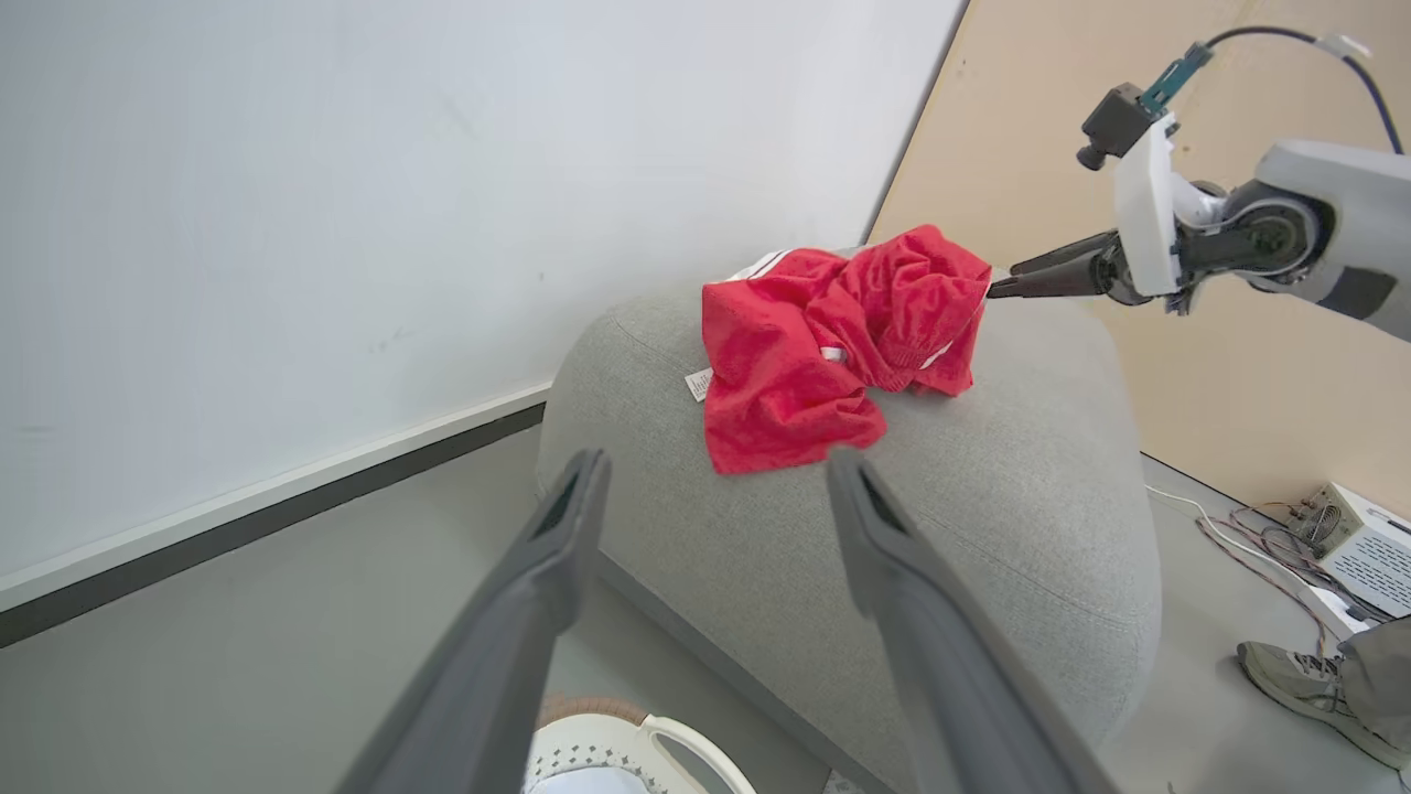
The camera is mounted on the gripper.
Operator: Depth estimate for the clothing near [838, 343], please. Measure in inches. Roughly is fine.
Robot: roughly 16 inches
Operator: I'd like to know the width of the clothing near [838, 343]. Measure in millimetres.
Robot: roughly 214 millimetres
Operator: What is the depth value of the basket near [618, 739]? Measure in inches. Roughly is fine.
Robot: roughly 16 inches
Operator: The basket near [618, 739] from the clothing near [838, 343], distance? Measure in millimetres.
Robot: roughly 339 millimetres
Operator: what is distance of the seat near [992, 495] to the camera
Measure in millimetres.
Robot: roughly 400 millimetres
